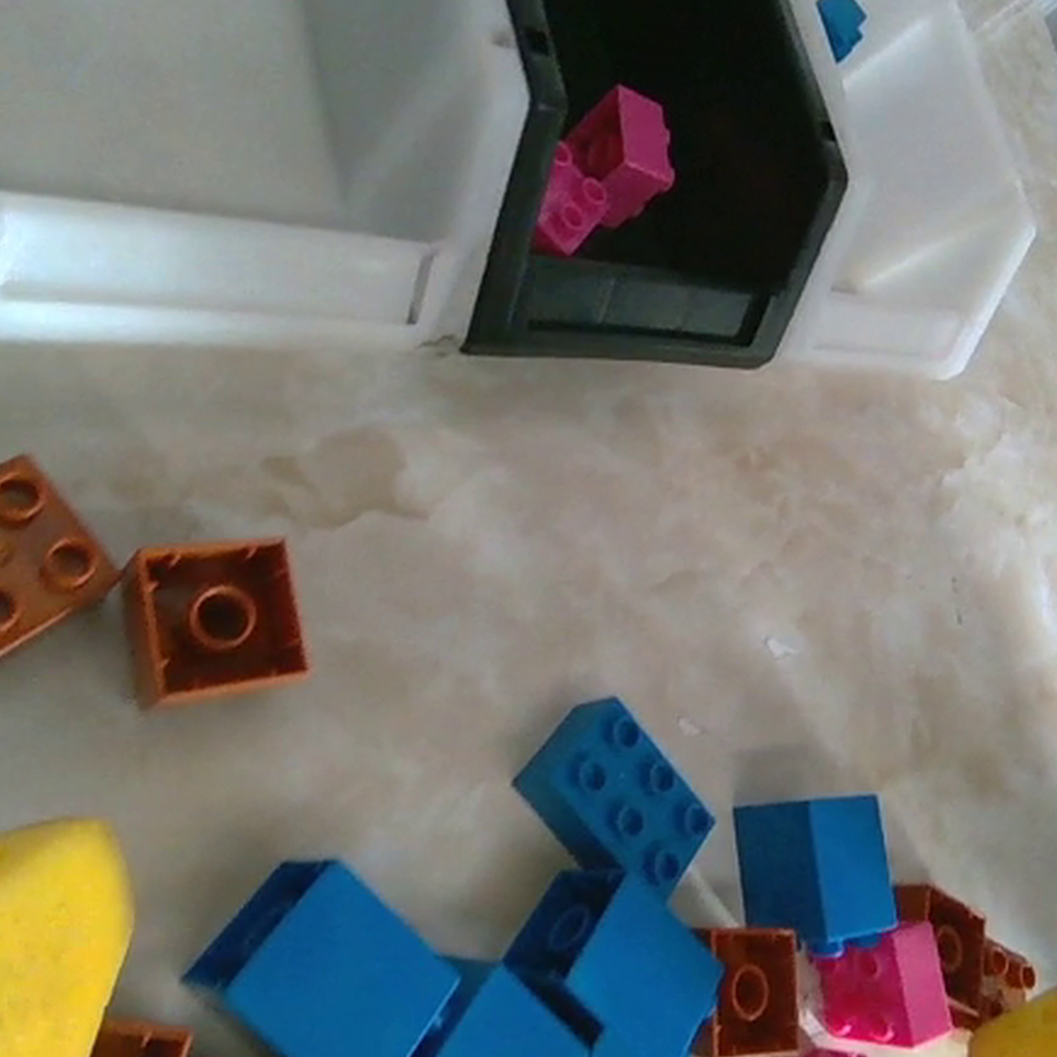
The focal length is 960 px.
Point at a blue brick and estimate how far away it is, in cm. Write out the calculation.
Location: (600, 785)
Opposite edges: (558, 731), (677, 879)
Size in the image = sqrt((677 - 558)^2 + (879 - 731)^2) = 190 px
Physical size: about 5.0 cm
Distance from the camera = focal length * physical size / size in the image = 960 * 5.0 / 190 = 25.3 cm
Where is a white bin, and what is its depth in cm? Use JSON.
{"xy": [210, 140], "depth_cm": 25.5}
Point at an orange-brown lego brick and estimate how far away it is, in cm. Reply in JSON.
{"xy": [751, 1024], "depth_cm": 25.8}
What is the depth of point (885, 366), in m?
0.369
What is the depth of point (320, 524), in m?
0.245
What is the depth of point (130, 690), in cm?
20.7
